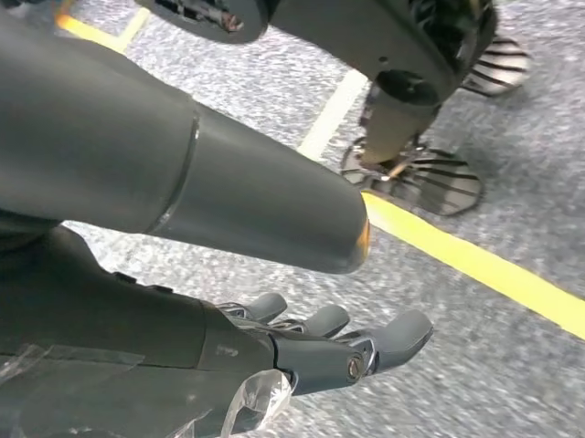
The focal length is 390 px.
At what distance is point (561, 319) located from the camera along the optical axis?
0.718ft

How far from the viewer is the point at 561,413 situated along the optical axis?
208 mm

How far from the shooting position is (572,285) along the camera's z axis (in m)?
0.220

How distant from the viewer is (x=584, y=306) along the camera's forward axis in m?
0.215

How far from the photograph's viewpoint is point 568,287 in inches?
8.70

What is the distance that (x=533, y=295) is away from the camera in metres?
0.228
